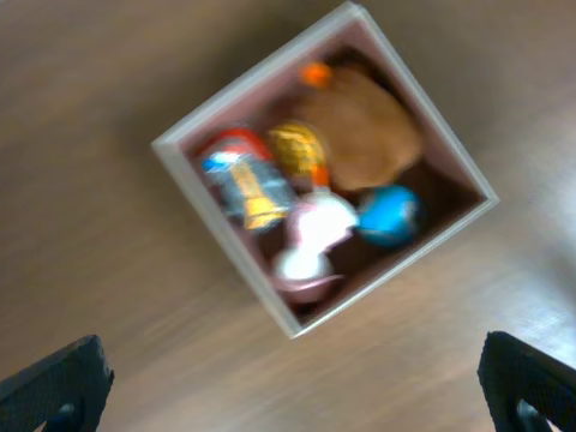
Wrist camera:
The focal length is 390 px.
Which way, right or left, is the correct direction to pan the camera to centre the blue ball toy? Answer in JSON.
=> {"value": "right"}
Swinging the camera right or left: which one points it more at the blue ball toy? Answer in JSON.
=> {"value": "right"}
